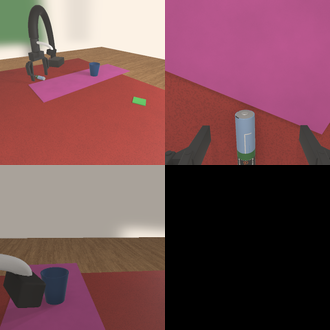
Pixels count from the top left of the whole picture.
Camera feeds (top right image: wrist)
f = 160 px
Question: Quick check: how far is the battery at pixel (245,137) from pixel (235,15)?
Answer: 121 mm

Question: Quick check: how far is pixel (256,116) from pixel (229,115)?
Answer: 31 mm

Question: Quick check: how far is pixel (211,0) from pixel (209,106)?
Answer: 107 mm

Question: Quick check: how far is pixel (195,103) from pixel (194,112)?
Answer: 12 mm

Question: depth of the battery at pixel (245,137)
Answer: 168 mm

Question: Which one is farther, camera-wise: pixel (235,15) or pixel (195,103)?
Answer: pixel (195,103)

